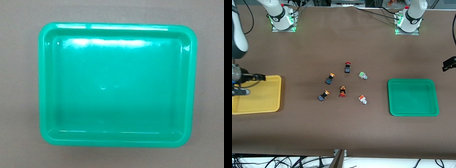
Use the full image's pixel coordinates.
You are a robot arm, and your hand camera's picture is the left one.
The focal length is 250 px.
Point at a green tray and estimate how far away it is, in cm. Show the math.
Position in the image: (117, 84)
Opposite edges: (38, 83), (194, 87)
Size in the image = sqrt((194 - 38)^2 + (87 - 83)^2) = 156 px
Real size: about 33.1 cm
Distance from the camera = focal length * real size / size in the image = 250 * 33.1 / 156 = 53.0 cm
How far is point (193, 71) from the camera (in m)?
0.523
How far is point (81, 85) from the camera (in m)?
0.553
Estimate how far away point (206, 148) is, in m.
0.577
